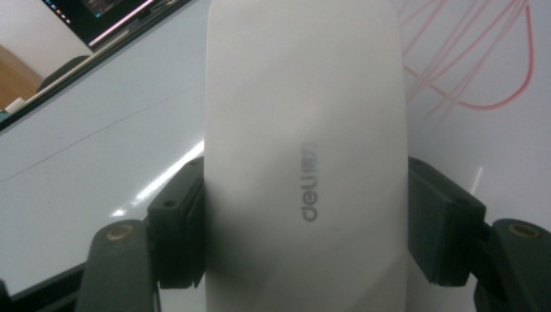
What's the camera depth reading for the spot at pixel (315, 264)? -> about 3.3 inches
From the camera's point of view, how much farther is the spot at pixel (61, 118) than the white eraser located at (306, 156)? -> about 1.1 inches
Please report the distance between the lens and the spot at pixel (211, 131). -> about 3.3 inches
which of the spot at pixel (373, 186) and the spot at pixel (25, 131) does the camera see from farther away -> the spot at pixel (25, 131)
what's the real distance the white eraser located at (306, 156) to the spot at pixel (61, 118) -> about 3.9 inches
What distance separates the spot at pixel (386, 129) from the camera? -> about 3.4 inches
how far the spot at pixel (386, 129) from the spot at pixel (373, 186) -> about 0.7 inches
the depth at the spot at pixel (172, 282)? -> about 2.9 inches
